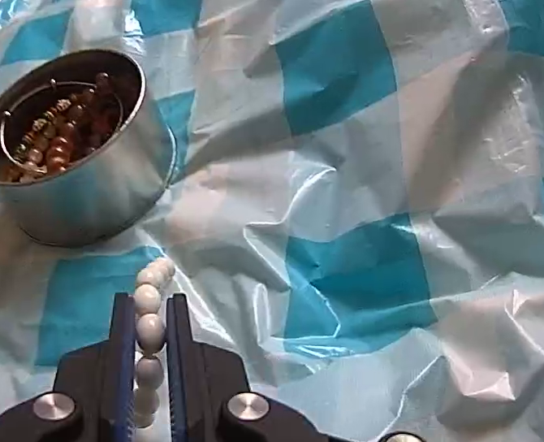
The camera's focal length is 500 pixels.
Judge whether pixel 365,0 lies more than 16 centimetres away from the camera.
Yep.
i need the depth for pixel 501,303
Around 14.6 centimetres.
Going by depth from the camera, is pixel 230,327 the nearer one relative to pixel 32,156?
Yep.
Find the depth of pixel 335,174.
Its depth is about 21.2 centimetres.
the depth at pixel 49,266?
22.3 centimetres or so.
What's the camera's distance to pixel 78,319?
It's roughly 19.8 centimetres from the lens.
